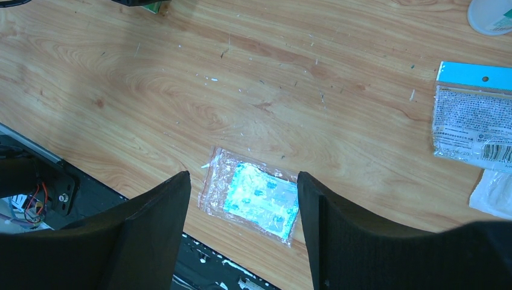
Question: Q: lateral offset of the white bottle from the end effector's fingertips.
Answer: right: 21.0 cm

Question: Say how far the tool tip is from the plastic bag near (249, 196).
Answer: 17.9 cm

Question: How much reach is still needed along the approach axis to get level with the white bottle?
Answer: 15.3 cm

